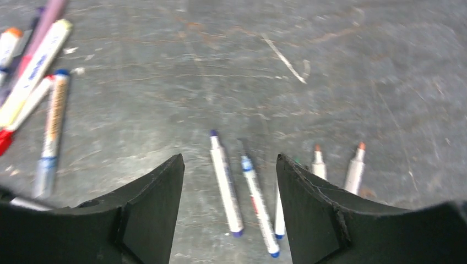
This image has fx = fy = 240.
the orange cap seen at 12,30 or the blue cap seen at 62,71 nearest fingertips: the blue cap
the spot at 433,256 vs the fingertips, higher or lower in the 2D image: lower
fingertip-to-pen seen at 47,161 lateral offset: 0.188 m to the left
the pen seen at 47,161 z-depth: 0.242 m
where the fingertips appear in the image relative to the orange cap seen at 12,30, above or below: below
